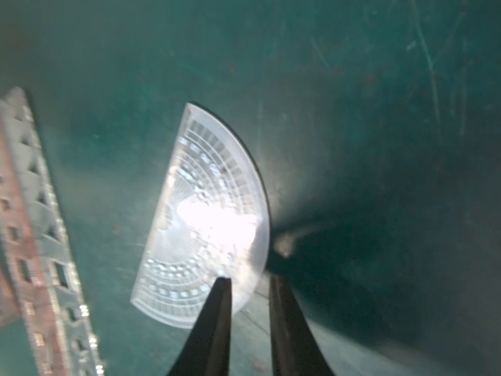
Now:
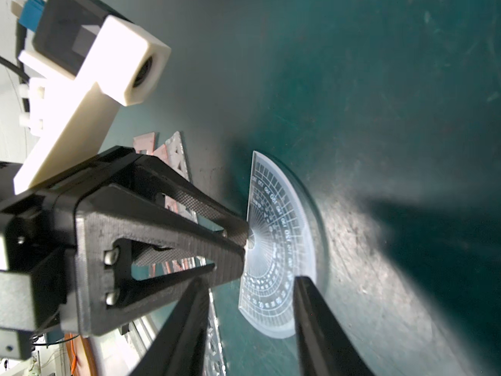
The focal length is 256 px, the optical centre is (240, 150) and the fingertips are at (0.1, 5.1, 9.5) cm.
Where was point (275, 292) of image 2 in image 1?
[200, 279]
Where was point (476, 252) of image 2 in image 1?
[390, 192]
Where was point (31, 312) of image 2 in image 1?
out of view
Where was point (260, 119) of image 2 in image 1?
[160, 69]
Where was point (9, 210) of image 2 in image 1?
out of view
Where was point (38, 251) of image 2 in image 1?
out of view
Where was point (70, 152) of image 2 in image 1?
out of view
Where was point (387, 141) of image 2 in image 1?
[316, 91]
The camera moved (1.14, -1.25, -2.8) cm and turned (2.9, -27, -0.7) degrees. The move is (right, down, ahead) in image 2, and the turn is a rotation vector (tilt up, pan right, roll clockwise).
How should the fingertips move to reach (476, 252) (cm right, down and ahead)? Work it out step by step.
In image 1: (390, 192)
Lens distortion: small
Corrected for the turn = (390, 192) rotated by (-2.9, 27, 0.7) degrees = (644, 240)
Disparity in x = 644 − 476 = 168 px
Pixels from centre = 644 − 240 = 404 px
Depth = (focal length × move right − pixels from centre × move ahead) / disparity = (256 × 1.14 − 404 × (-2.8)) / 168 = (291.84 − (-1131.2)) / 168 = 1423.04 / 168 = 8.5 cm
Right of the camera ≈ 7.8 cm
Down from the camera ≈ 3.2 cm
Offset = (right, down, depth) − fingertips = (7.8, 3.2, 8.5) − (0.1, 5.1, 9.5) = (7.7, -1.9, -1.0) cm
Would the fingertips close on that exact spot? no
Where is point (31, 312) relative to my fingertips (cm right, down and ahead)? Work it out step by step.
In image 1: out of view, so can't triangulate
Depth by eye ≈ 9.7 cm
Right of the camera ≈ -8.0 cm
Down from the camera ≈ 5.7 cm
Offset = (right, down, depth) − fingertips = (-8.0, 5.7, 9.7) − (0.1, 5.1, 9.5) = (-8.1, 0.6, 0.2) cm
Would the fingertips close on that exact spot? no
